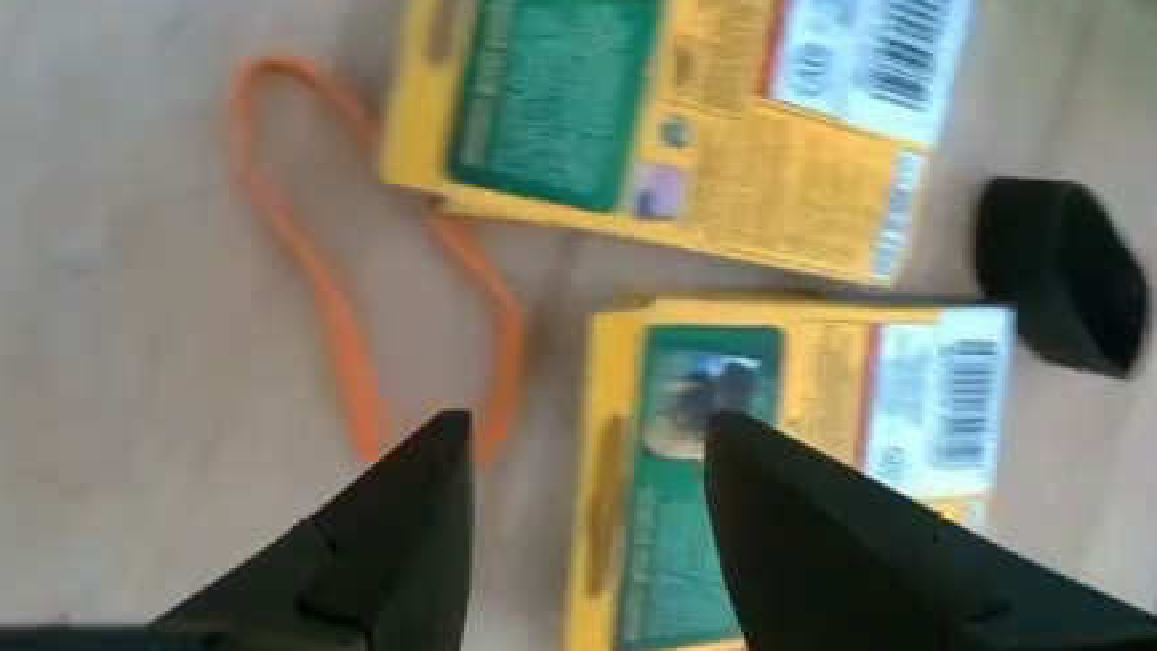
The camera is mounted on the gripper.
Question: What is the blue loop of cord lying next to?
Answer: The loop is orange, not blue; it's by a yellow box.

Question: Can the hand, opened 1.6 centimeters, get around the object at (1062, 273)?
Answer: no

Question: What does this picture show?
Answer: A blurry view from above of two yellow boxes with green panels and barcode labels, an orange cord-like loop and a black hollow object on a pale surface, with dark gripper fingers at the bottom.

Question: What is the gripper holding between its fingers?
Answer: Nothing; its fingers are open.

